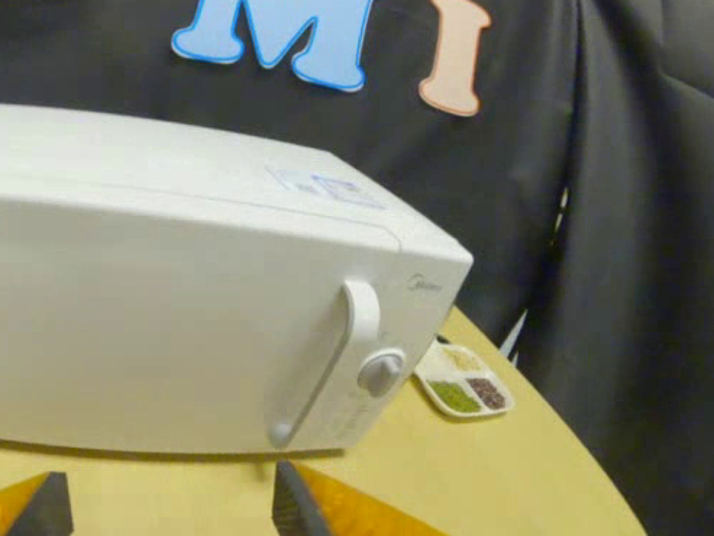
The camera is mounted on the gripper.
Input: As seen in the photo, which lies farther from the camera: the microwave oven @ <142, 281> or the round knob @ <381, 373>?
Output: the round knob
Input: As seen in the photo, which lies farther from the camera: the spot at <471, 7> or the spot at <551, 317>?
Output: the spot at <551, 317>
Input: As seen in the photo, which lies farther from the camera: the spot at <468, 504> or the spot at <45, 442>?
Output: the spot at <468, 504>
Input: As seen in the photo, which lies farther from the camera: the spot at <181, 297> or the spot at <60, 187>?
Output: the spot at <181, 297>
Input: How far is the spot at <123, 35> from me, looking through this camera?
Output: 21.8 inches
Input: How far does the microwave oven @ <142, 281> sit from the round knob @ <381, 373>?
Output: 8.6 inches
